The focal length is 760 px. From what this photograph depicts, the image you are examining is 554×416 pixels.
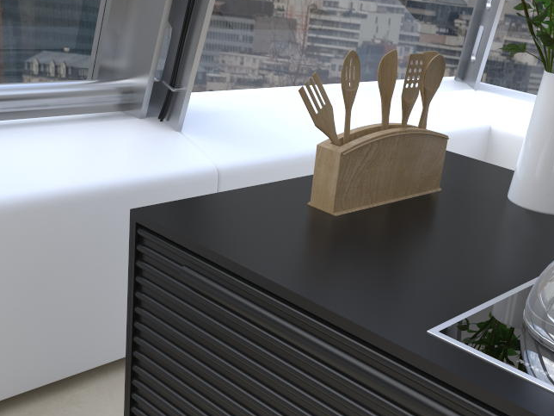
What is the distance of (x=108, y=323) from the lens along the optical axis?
2.34 metres

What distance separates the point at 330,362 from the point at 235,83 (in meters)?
2.16

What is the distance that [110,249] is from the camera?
7.43ft

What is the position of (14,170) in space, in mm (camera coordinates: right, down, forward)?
(-706, -101, 2115)

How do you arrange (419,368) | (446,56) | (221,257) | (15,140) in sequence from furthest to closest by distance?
(446,56) > (15,140) > (221,257) > (419,368)

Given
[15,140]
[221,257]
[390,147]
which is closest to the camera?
[221,257]

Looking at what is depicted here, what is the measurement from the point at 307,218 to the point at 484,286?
370mm

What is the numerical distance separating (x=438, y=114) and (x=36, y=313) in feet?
6.90

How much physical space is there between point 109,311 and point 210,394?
109cm

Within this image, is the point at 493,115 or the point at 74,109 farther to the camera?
the point at 493,115

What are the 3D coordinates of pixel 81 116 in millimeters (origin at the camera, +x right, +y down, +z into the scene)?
(-626, -292, 2514)

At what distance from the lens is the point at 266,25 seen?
9.93ft

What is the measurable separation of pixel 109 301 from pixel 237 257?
3.98ft

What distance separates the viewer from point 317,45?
3.30 m

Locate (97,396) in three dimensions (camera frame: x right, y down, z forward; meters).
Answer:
(-0.54, 0.56, 2.31)

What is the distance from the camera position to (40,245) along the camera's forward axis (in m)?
2.10

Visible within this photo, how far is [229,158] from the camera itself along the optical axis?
2547 mm

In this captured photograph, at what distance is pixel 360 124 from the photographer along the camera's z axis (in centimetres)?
313

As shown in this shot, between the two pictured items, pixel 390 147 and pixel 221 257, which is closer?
pixel 221 257

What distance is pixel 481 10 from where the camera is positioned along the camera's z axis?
3.99m

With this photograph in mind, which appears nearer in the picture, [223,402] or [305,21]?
[223,402]

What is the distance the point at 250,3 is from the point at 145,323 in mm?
1789

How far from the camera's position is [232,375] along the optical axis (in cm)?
126
